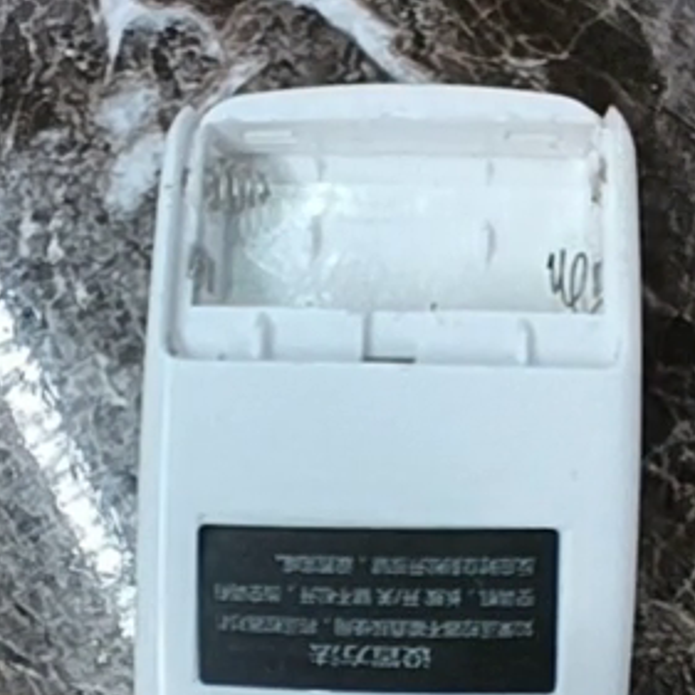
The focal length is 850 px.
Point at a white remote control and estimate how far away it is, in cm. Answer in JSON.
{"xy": [379, 641], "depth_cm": 8.4}
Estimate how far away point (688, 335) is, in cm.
10.1
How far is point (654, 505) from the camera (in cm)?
10.1
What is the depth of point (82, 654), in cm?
10.9
